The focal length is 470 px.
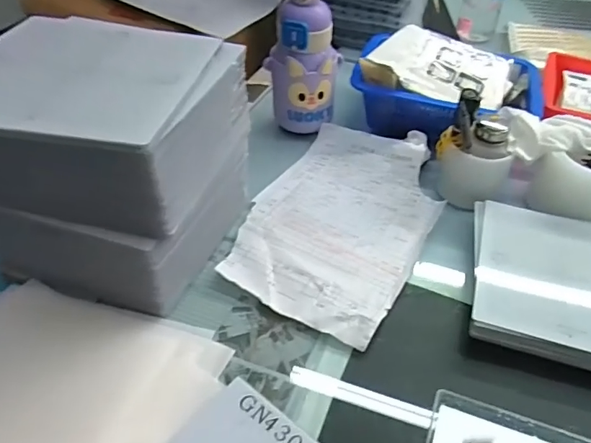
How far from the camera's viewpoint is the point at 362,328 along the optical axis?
445mm

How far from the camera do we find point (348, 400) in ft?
1.339

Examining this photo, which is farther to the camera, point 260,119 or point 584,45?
point 584,45

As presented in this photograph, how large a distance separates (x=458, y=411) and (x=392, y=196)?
10.76 inches

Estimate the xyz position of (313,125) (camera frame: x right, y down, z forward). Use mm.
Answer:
(28, -135, 666)

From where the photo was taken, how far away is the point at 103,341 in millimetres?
454

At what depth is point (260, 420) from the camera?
1.287 feet

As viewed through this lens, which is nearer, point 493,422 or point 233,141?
point 493,422

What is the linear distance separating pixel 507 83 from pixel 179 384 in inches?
23.43

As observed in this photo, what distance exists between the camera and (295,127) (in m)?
0.667

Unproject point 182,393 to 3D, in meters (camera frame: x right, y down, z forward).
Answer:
(-0.090, 0.141, 0.410)

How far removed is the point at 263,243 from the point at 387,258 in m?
0.138

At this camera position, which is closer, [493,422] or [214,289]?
[493,422]

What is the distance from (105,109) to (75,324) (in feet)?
0.687

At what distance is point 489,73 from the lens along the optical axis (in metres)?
0.669

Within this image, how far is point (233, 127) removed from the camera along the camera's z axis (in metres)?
0.488

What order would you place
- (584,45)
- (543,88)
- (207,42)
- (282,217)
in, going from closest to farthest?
(207,42) → (282,217) → (543,88) → (584,45)

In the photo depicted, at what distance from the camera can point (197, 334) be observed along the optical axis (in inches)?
17.84

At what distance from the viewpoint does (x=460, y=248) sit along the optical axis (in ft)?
1.741

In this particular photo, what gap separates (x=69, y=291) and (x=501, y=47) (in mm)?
903

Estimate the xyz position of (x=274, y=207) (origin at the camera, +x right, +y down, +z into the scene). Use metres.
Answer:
(-0.023, -0.017, 0.577)

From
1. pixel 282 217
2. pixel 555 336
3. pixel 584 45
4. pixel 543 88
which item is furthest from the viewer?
pixel 584 45

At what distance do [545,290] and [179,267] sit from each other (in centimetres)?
35.3
